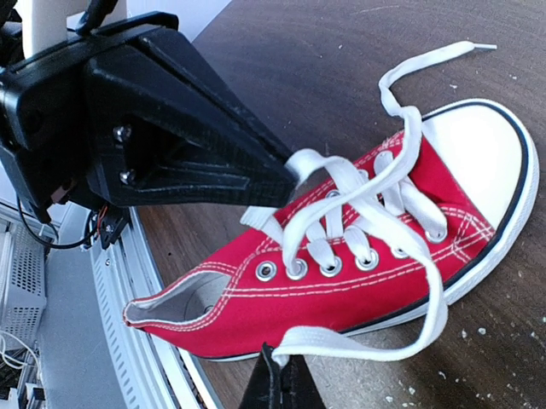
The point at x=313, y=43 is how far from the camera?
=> Depth: 270 millimeters.
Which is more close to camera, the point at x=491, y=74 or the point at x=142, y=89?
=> I'd say the point at x=142, y=89.
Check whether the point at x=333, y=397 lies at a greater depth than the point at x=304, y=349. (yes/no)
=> yes
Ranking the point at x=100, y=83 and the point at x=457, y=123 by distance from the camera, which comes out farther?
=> The point at x=457, y=123 is the more distant one.
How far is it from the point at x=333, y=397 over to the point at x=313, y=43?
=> Just about 310 millimeters.
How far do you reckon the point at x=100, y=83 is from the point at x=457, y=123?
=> I get 145 millimeters.
